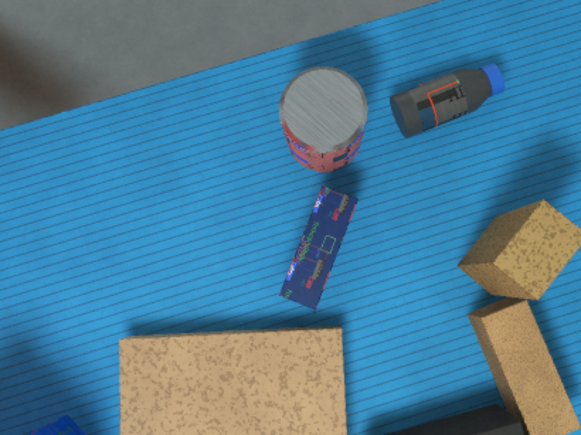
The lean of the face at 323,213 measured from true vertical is 90°.
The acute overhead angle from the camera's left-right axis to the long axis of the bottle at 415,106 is 22°.
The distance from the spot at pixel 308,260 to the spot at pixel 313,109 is 130 mm.
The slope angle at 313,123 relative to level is 0°.
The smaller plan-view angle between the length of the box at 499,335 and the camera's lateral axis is 69°.
